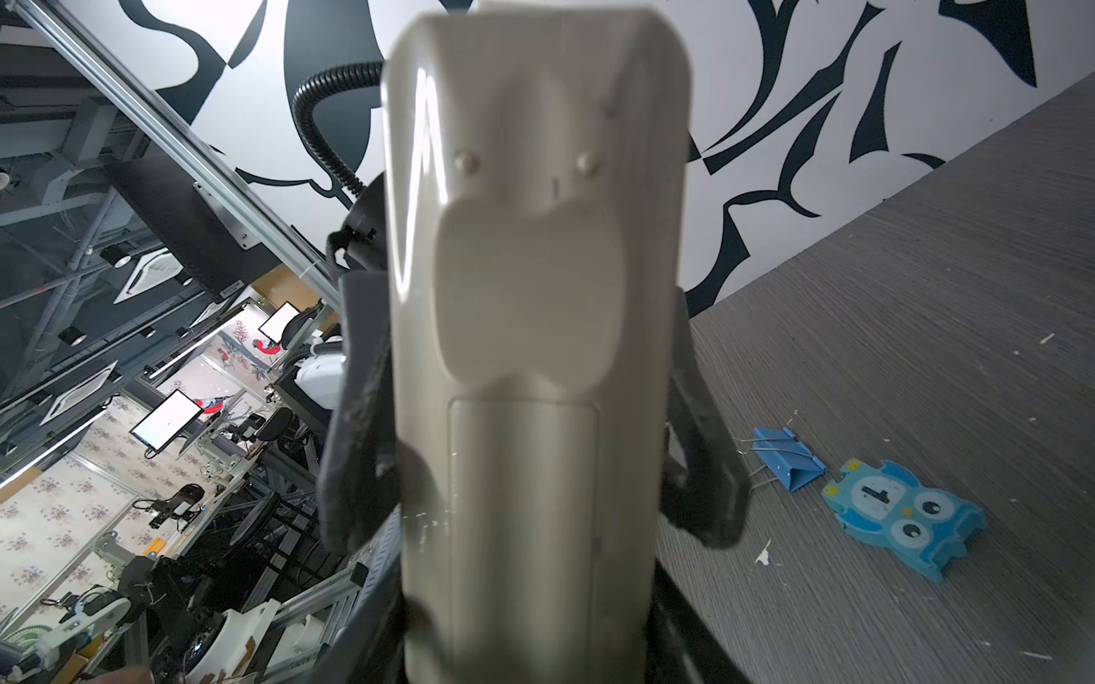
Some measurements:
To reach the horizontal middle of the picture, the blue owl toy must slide left.
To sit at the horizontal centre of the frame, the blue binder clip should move left.
